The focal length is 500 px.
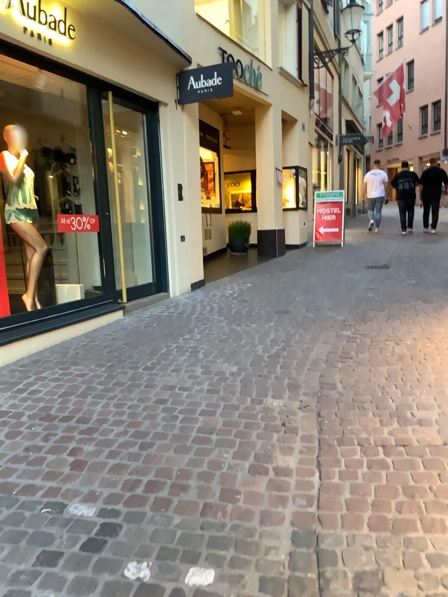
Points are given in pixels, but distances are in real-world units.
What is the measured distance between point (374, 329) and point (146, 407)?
7.39ft

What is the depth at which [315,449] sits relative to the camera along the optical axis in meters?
2.47

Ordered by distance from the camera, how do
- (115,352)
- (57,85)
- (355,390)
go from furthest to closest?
(57,85) → (115,352) → (355,390)

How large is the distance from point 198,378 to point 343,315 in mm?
2012

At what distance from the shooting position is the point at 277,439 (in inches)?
101

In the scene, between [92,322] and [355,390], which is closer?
[355,390]

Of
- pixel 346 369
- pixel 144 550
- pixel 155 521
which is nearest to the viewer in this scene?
pixel 144 550

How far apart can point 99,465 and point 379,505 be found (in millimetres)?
1249

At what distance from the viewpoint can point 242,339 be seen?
4.26 m

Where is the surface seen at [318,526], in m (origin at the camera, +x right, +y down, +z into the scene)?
(0.36, 0.87, 1.91)

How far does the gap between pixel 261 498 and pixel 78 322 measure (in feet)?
9.72

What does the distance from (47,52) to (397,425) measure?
3859 mm

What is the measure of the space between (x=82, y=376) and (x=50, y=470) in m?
1.19

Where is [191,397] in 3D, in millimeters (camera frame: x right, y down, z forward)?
(-203, 612, 3099)

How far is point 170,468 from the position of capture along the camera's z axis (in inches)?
91.5

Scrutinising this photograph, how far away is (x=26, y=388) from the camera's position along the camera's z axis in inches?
129

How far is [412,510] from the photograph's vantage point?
195 cm

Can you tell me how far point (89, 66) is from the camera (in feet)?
15.2

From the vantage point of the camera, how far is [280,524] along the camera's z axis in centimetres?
194

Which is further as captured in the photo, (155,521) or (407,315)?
(407,315)

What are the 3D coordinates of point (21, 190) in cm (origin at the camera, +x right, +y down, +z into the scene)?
(-190, -101, 468)

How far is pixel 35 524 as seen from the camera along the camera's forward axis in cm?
194
